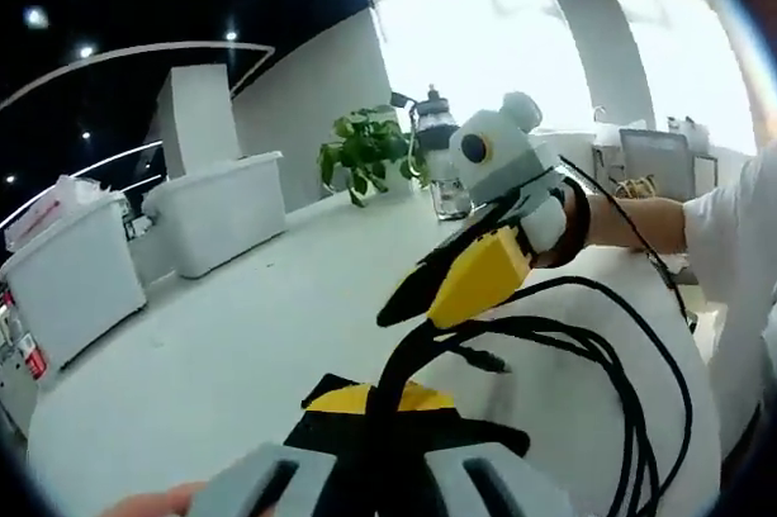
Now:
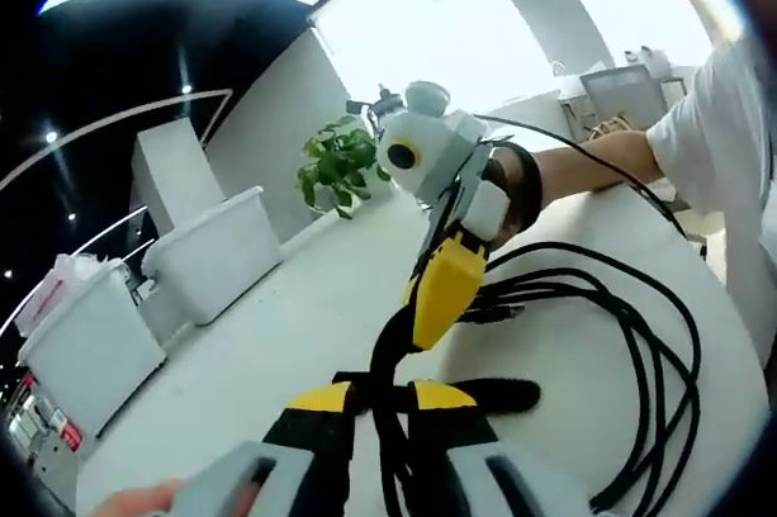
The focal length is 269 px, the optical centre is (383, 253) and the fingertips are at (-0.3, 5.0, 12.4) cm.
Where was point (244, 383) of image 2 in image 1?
[221, 353]
